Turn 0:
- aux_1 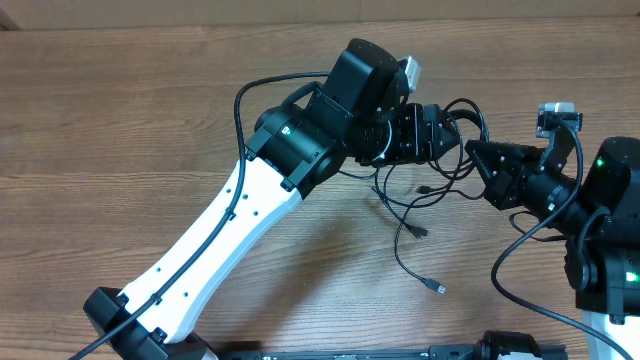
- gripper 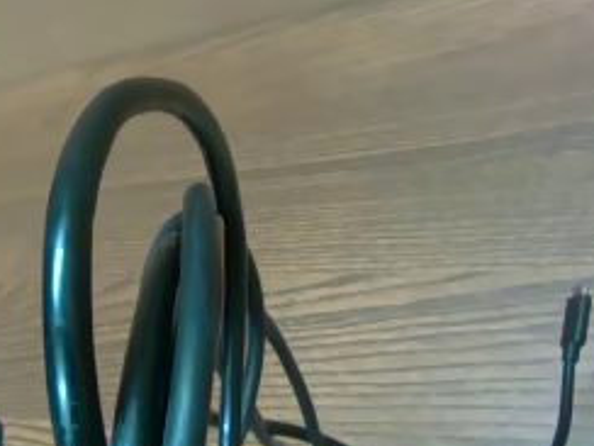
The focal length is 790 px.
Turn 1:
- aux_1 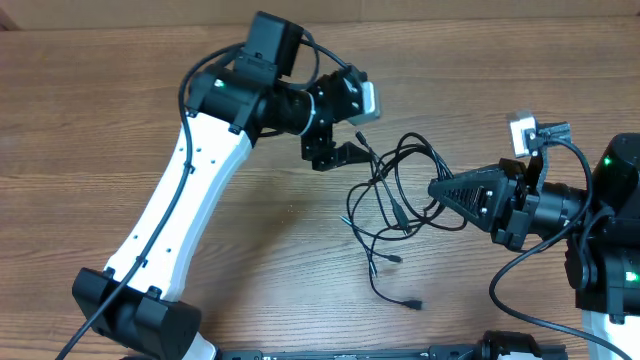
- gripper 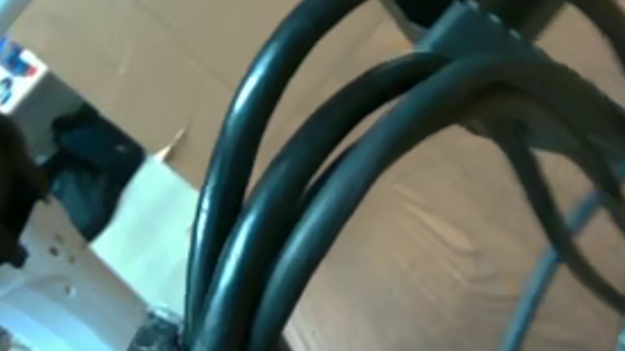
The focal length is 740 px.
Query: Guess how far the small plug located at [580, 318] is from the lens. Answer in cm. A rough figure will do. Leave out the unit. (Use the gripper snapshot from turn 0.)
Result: 44
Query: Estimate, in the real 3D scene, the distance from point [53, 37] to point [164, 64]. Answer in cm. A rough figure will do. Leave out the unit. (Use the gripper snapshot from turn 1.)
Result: 15
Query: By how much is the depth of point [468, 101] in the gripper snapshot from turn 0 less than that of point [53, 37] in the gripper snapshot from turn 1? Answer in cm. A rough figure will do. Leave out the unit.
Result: 39
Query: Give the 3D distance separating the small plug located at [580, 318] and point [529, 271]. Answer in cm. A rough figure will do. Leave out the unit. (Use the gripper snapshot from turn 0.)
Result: 4
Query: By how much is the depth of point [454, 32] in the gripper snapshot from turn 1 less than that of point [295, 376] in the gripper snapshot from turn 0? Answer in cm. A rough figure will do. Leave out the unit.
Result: 28
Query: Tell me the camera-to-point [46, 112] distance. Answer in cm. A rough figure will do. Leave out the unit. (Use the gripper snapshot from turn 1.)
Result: 339
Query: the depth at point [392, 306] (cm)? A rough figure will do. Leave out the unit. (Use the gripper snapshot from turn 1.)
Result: 69
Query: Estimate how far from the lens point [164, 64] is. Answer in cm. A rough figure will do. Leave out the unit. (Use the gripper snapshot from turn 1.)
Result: 100
